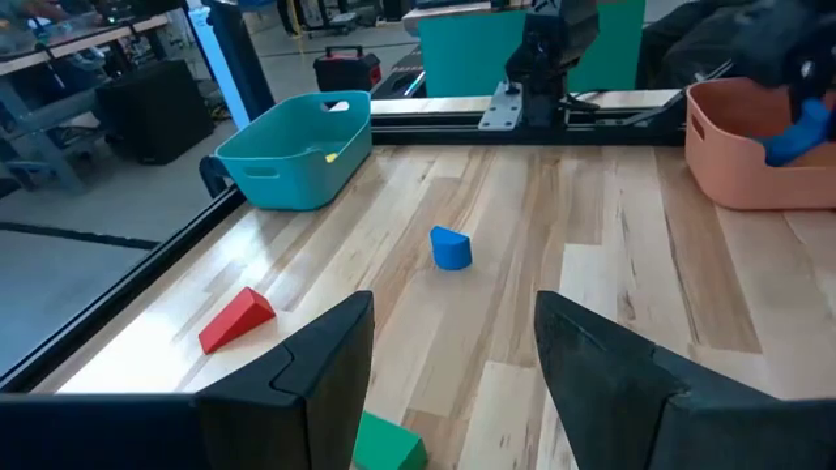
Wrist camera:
Would a robot that picked up the green block at (x=389, y=449) and carried it to the blue bar block at (x=451, y=243) need to move it farther from the camera or closer to the camera?
=> Farther
From what you can see, is the blue bar block at (x=451, y=243) narrow enough to fit between fingers opened to 5.4cm?
=> Yes
which way does the green block at (x=389, y=449) move in the image to get to the blue bar block at (x=451, y=243), up or down?
=> Up
